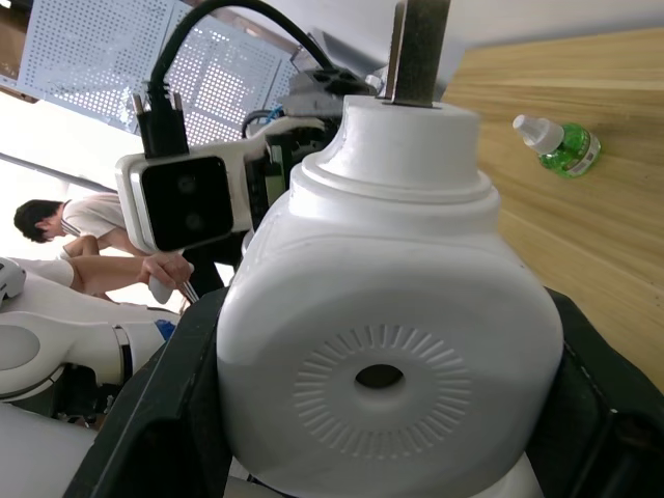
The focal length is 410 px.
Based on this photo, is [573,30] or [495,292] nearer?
[495,292]

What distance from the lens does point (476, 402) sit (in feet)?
0.222

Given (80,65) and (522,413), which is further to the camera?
(80,65)

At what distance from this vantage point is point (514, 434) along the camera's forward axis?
71mm

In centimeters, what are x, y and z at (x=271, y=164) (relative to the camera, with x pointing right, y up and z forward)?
(-2.6, 3.8, 18.4)

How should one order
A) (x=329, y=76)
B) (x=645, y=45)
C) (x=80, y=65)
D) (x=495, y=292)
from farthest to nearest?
1. (x=80, y=65)
2. (x=645, y=45)
3. (x=329, y=76)
4. (x=495, y=292)

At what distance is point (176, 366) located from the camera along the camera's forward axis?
65 millimetres

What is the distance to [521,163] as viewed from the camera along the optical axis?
437 millimetres

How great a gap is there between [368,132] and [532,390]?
49mm

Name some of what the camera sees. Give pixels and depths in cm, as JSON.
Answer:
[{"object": "spare bottle", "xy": [554, 143], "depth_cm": 35.2}]

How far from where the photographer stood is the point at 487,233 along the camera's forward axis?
66mm

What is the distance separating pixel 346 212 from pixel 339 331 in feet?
0.060

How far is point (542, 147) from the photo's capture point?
35.8 centimetres

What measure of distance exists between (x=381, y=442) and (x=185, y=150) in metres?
0.158

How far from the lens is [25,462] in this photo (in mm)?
218

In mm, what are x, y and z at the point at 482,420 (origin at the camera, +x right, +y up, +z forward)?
(26, -30, 70)

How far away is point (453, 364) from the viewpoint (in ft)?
0.213
